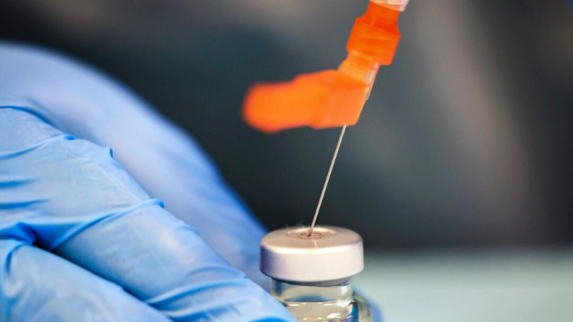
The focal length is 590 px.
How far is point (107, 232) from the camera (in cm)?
7.8
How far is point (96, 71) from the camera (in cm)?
10.2
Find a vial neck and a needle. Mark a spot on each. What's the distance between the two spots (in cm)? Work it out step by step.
Vial neck: pixel (313, 292), depth: about 7.9 cm
Needle: pixel (327, 179), depth: about 8.6 cm
Difference in the image plane: about 1.5 cm
Depth difference = 8.6 - 7.9 = 0.7 cm
Straight-line distance = sqrt(difference in the image plane^2 + depth difference^2) = sqrt(1.5^2 + 0.7^2) = 1.7 cm
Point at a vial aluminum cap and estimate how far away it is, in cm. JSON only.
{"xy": [311, 254], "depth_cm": 7.5}
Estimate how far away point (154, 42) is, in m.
0.10
